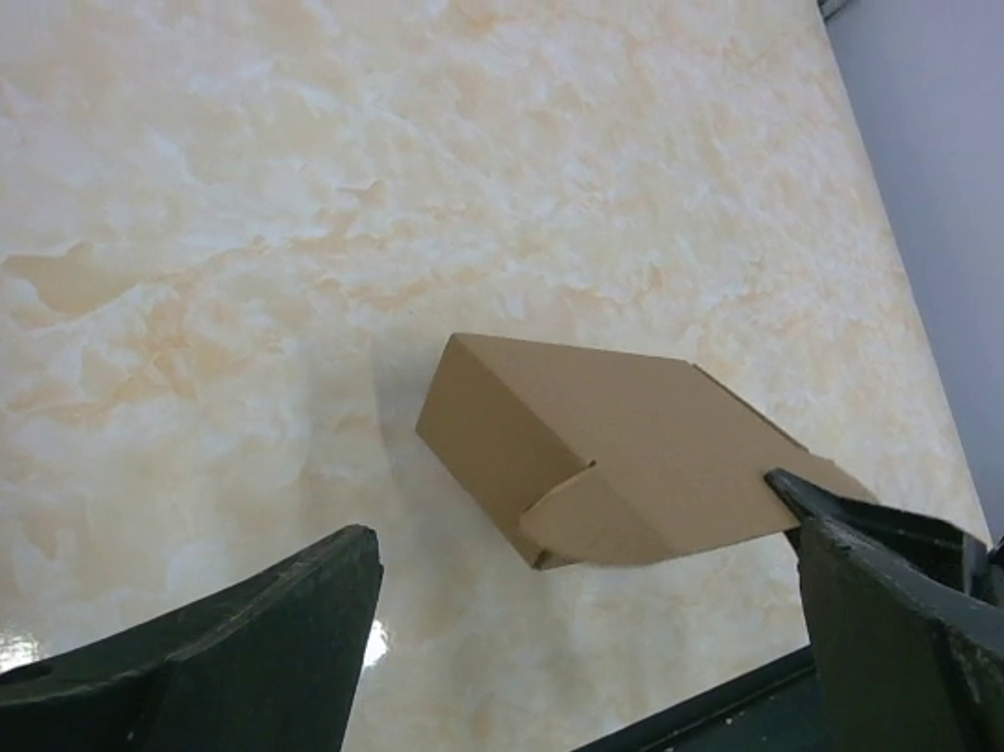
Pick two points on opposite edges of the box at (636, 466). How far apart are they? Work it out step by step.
Physical span ≈ 21.5 cm
Opposite edges: (425, 440), (871, 496)
Span in the image = sqrt((871 - 425)^2 + (496 - 440)^2) = 450 px
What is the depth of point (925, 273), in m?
0.842
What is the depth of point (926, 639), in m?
0.091
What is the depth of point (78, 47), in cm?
30.9
